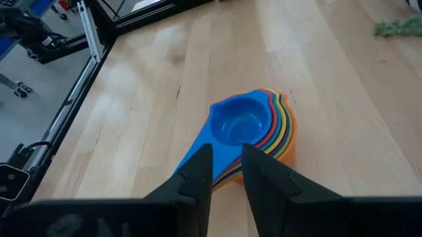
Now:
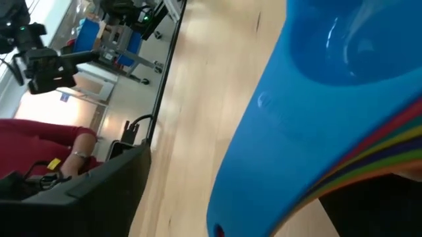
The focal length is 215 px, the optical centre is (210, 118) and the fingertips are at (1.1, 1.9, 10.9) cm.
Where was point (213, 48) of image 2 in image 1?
[137, 100]
